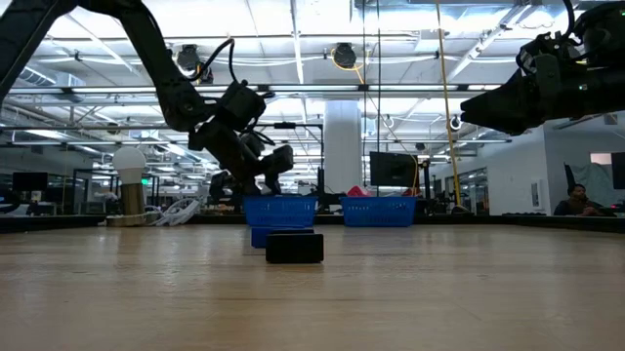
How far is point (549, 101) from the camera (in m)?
0.36
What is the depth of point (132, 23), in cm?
48.5
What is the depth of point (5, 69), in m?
0.40
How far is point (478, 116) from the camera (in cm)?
48.7
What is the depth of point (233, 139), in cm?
55.0
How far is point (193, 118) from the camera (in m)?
0.51
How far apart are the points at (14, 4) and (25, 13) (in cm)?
1.5
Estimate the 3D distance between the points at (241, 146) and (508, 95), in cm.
41.3
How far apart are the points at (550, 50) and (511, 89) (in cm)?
6.3
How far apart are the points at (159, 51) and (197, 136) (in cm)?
14.4
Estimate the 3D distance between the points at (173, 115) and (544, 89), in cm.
49.4
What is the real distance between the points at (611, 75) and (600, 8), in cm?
9.0
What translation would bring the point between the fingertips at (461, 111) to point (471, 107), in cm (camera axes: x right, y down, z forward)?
-0.2, 0.1, -3.3
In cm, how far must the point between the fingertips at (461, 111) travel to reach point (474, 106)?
3.6
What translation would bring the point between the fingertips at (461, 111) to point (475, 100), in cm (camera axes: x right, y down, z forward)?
0.2, -0.8, -3.6
